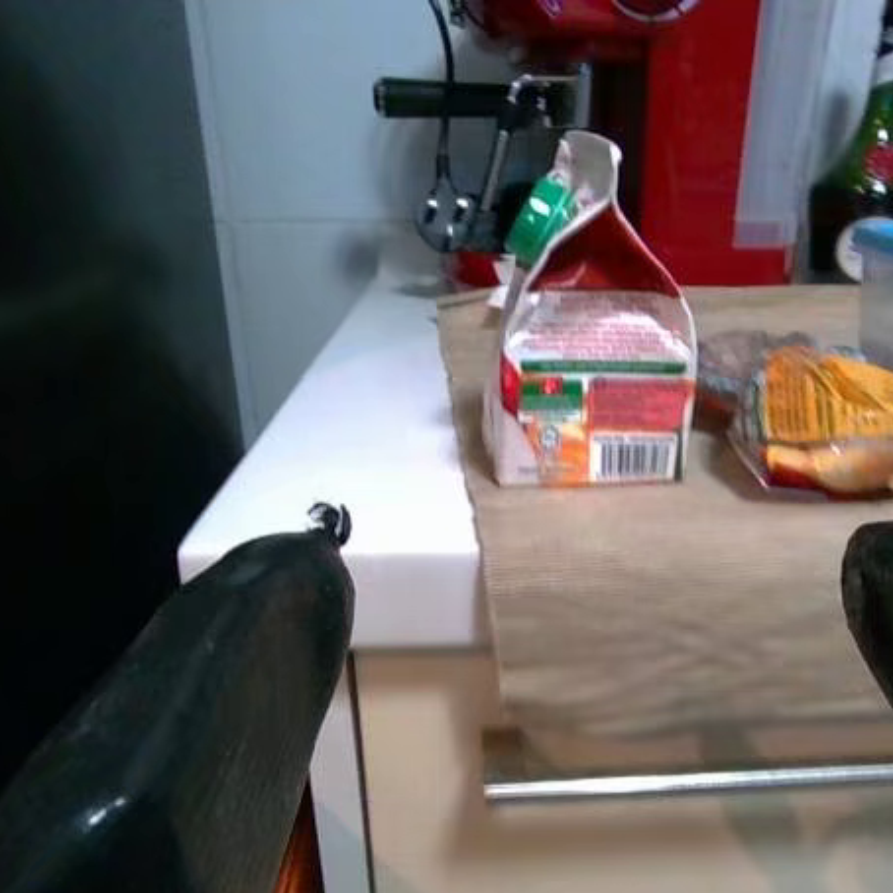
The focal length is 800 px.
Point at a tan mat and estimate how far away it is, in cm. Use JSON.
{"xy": [689, 571], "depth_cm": 24.8}
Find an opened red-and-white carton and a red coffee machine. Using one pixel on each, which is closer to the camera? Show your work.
Opened red-and-white carton: at (589, 357), depth ≈ 26.6 cm
Red coffee machine: at (667, 117), depth ≈ 52.8 cm
Compare the depths: 26.6 < 52.8
Closer: opened red-and-white carton
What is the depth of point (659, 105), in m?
0.525
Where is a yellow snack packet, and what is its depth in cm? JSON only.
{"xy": [848, 412], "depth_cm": 27.8}
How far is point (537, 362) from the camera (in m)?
0.264
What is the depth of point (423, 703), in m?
0.280
